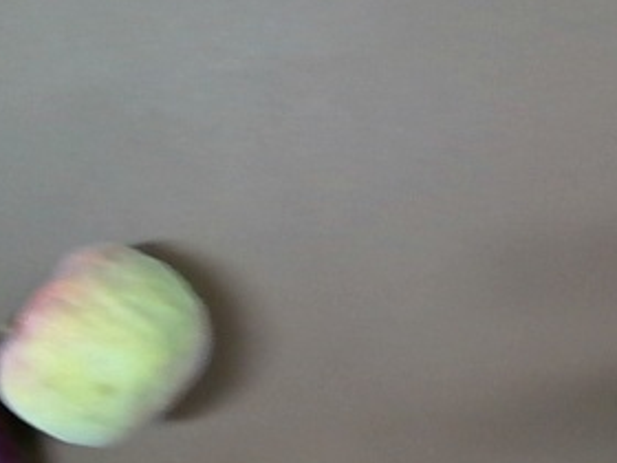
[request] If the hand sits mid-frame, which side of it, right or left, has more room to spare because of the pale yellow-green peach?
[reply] right
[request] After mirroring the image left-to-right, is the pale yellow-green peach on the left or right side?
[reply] right
